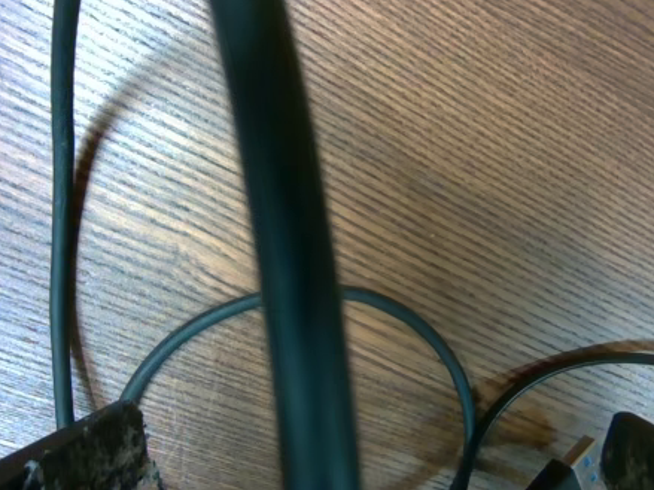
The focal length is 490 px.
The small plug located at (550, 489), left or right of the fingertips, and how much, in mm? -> 53 millimetres right or so.
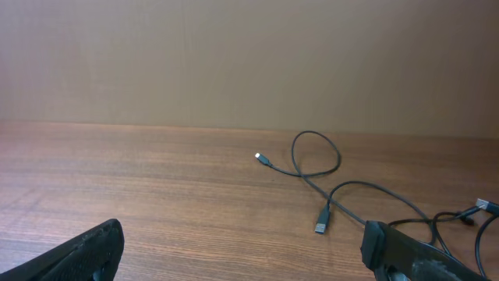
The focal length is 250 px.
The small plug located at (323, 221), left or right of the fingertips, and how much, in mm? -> 101 millimetres right or so.
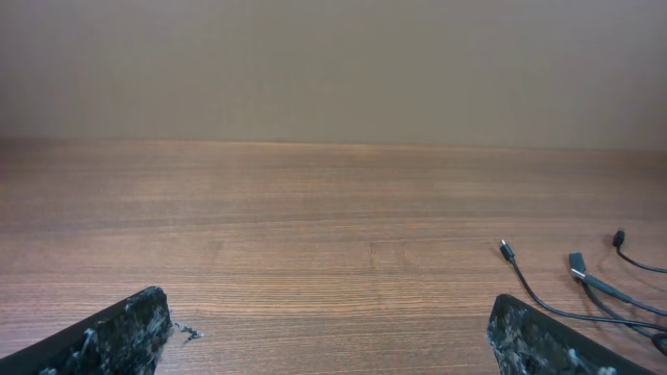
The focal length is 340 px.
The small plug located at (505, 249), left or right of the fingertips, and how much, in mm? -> 191 millimetres right or so.
